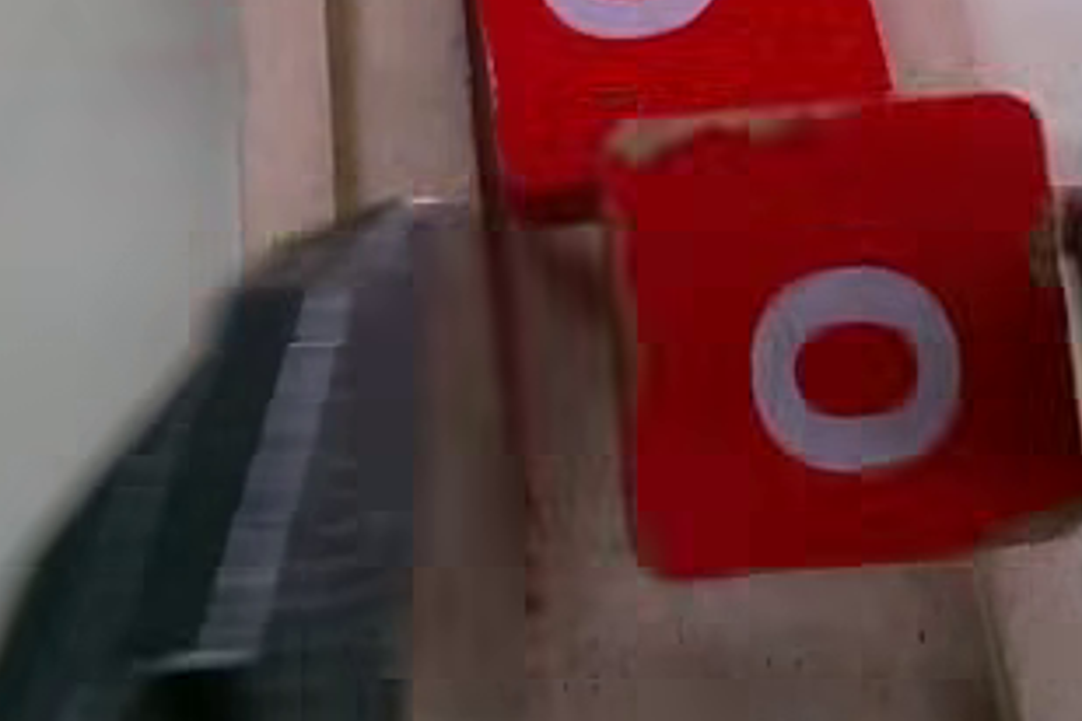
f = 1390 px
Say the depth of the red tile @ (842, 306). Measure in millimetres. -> 94
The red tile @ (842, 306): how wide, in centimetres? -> 3.0
